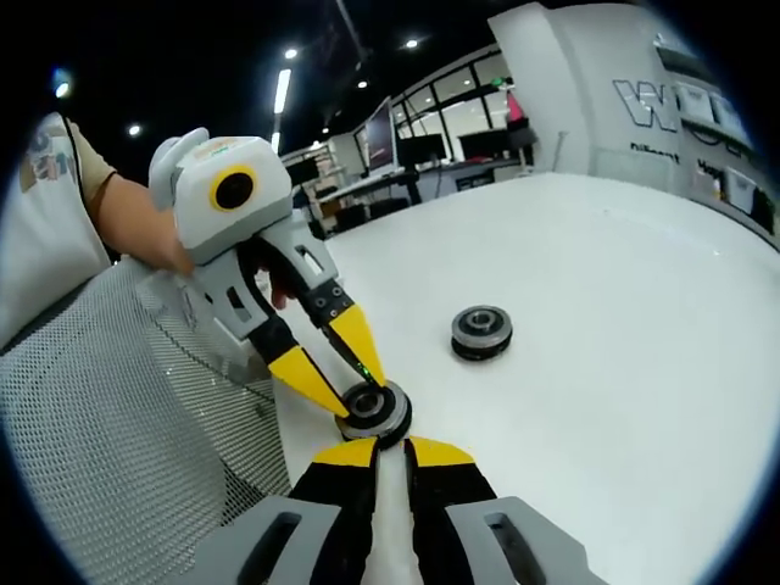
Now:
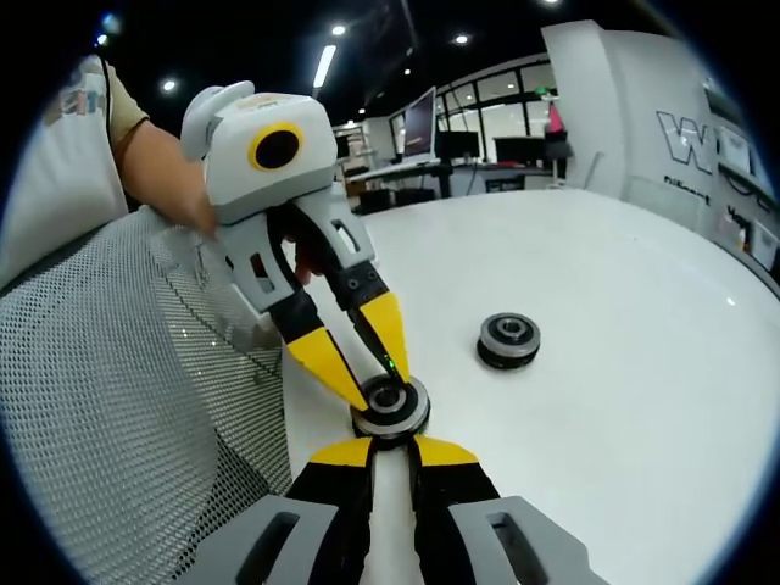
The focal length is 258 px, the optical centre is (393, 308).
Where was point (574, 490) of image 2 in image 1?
[565, 466]
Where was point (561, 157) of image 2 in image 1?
[526, 144]
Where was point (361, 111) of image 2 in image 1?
[324, 130]
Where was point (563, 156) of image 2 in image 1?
[528, 143]
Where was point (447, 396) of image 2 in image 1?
[428, 394]
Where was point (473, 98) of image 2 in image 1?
[432, 100]
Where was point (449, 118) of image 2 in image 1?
[411, 124]
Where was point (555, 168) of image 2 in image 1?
[522, 156]
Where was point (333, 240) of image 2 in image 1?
[298, 265]
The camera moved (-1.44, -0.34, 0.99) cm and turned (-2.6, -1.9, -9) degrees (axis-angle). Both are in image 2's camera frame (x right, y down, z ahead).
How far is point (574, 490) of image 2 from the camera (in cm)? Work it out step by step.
Same point in image 1: (565, 466)
Lens distortion: too large to triangulate
Depth by eye: about 7.8 cm
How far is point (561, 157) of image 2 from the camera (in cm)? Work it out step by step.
Same point in image 1: (526, 144)
Lens distortion: too large to triangulate
Depth by eye: about 158.3 cm
